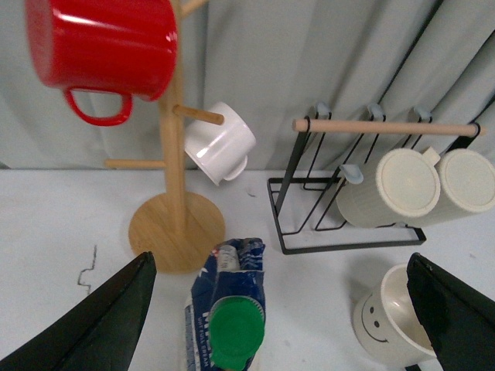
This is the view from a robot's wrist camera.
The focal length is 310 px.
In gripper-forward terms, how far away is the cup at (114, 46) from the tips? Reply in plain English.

The along-axis distance from the fingertips to the cup at (114, 46) works out to 113 mm.

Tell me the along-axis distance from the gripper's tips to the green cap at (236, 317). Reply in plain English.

In the gripper's forward direction, the gap from the tips to the green cap at (236, 317) measures 29 mm.

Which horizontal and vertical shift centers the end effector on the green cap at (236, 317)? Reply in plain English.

The sideways and vertical offset from the gripper's axis to the green cap at (236, 317) is 15 mm left and 69 mm down.

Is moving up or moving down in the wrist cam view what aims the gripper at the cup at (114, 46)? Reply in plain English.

To line up on the cup at (114, 46), the camera view shows the gripper should go up.

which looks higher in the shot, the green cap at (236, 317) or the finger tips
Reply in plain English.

The finger tips are higher in the shot.

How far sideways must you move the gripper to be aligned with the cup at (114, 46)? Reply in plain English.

Compared with the fingertips, the cup at (114, 46) sits off to the side by 84 mm left.

